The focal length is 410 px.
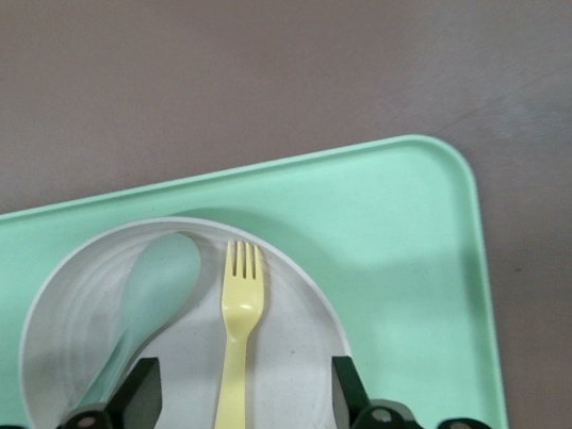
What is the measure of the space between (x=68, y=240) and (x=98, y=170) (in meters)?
0.05

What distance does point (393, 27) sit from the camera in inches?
9.21

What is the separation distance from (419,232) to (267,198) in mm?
90

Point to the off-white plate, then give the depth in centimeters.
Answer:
[297,376], 25.1 centimeters

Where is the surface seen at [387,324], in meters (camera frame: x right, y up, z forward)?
(0.060, -0.066, 0.247)

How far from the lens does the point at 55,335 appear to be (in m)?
0.25

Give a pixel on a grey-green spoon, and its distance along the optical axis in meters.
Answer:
(148,296), 0.226 meters

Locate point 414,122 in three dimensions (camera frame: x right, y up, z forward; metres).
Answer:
(0.073, 0.052, 0.238)

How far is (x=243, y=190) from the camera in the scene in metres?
0.24

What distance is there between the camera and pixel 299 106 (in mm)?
241

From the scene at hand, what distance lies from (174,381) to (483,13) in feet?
0.93

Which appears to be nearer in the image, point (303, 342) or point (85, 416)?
point (85, 416)

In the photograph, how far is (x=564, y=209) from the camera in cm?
23.9

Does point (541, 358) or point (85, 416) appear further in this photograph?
point (541, 358)

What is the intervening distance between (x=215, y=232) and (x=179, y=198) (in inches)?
1.41

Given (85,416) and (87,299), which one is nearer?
(85,416)

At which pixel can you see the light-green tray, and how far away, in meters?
(398, 243), 0.242 meters

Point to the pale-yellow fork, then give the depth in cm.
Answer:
[240, 339], 24.3 cm

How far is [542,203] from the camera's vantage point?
0.24 metres

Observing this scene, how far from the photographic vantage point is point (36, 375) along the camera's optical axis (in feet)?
0.79

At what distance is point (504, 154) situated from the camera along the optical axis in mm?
237
